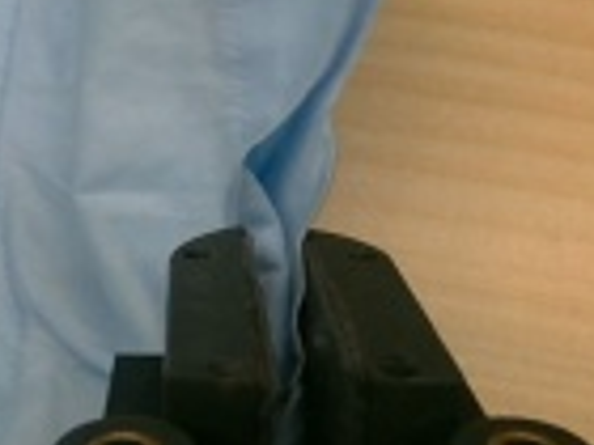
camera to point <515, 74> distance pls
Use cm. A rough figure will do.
Around 18 cm.

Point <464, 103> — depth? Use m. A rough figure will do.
Around 0.18 m.

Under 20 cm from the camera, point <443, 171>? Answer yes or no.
Yes.

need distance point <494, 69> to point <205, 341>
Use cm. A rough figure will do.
Around 12 cm.

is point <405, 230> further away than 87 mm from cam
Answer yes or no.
Yes.

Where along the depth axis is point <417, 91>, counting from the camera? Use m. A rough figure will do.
Around 0.18 m.

